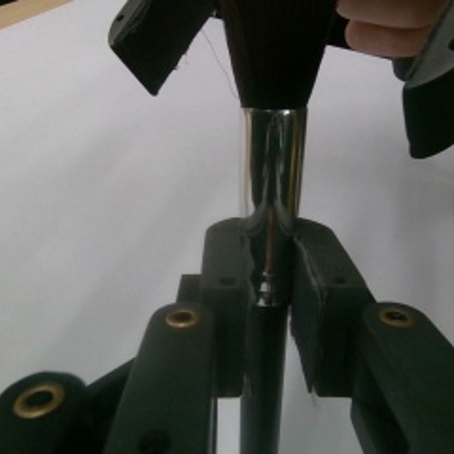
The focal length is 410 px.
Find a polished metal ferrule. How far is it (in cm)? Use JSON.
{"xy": [275, 127], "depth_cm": 8.0}
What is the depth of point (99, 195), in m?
0.265
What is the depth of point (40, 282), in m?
0.215
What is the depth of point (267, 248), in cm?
8.6
